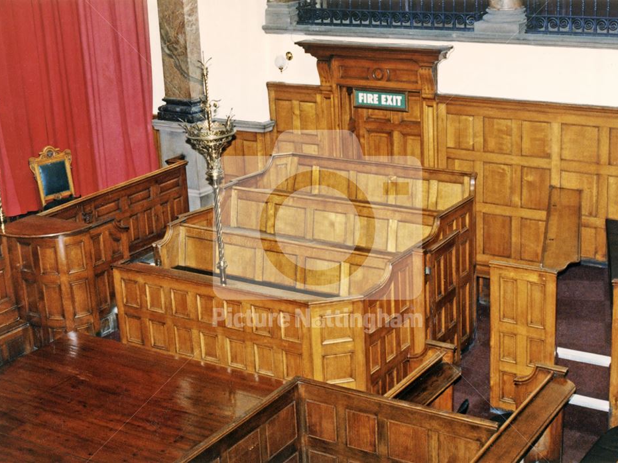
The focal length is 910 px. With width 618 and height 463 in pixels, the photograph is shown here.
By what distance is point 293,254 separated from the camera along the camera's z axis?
7646 mm

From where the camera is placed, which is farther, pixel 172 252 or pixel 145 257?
pixel 145 257

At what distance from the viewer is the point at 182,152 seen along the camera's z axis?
10577mm

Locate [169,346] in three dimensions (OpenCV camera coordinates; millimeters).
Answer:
(-1121, 927, 7351)

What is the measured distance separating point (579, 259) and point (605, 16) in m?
2.74

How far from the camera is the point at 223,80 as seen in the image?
10.8 m

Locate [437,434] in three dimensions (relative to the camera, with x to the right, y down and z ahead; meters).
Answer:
(0.74, 1.18, 5.29)

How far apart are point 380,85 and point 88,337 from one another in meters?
4.56

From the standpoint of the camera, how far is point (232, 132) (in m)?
6.99

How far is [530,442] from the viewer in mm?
5012

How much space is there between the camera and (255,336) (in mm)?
6895

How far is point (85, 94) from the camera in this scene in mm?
10548

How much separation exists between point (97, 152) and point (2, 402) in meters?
4.75

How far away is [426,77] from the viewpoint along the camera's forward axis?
9.86 metres

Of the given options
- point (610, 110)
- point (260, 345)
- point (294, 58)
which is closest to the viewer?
point (260, 345)

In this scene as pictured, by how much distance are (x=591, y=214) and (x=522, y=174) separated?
0.82 m

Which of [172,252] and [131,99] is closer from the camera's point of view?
[172,252]

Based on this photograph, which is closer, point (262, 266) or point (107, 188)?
point (262, 266)

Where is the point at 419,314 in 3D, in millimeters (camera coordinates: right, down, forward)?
(883, 663, 7301)

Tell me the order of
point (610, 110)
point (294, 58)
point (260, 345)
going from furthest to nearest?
point (294, 58), point (610, 110), point (260, 345)

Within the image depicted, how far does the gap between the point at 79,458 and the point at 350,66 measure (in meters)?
5.95

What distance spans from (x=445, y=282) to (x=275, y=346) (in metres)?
1.75

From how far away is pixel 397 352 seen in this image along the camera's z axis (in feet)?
23.5
